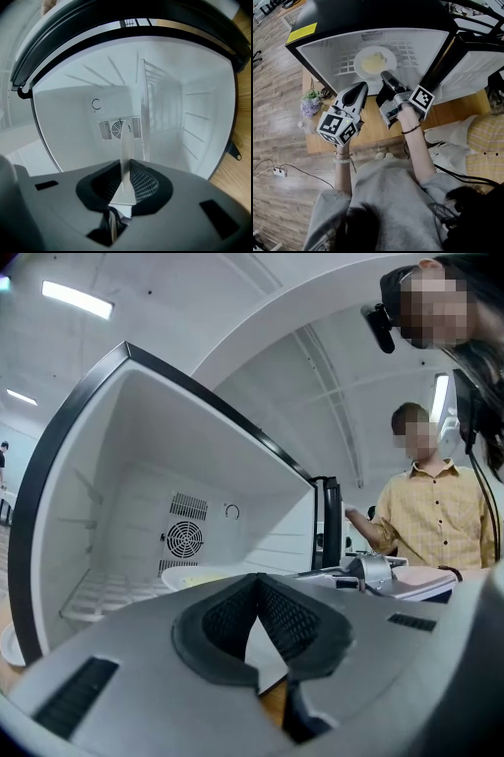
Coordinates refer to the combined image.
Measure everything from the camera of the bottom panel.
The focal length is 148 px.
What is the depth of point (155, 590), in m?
0.191
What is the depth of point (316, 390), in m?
1.888
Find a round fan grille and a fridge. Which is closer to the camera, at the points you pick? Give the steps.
Round fan grille: pixel (185, 540), depth: about 30.3 cm
Fridge: pixel (123, 450), depth: about 18.1 cm
Depths: 18.1 < 30.3
Closer to the camera: fridge
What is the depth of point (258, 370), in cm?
175.3
